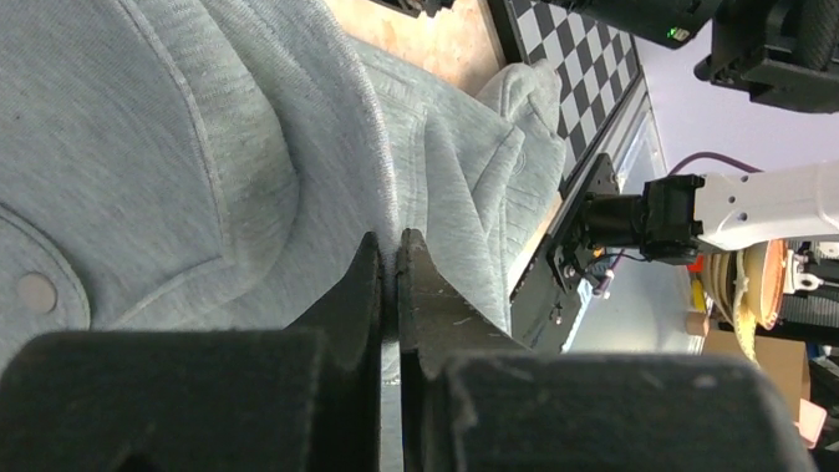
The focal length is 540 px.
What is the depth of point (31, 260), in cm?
18.8
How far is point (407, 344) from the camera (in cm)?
7.8
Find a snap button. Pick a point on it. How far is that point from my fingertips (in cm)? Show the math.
Where the fingertips would meet: pixel (395, 243), depth ≈ 14.9 cm
Snap button: pixel (36, 290), depth ≈ 19.2 cm
Forward = object depth - fingertip depth = 19.2 - 14.9 = 4.3 cm
Right of the fingertips ≈ -12.9 cm
Down from the fingertips ≈ 2.3 cm
Straight-line distance = sqrt(forward^2 + right^2 + down^2) = sqrt(4.3^2 + (-12.9)^2 + 2.3^2) = 13.8 cm
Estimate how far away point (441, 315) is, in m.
0.09
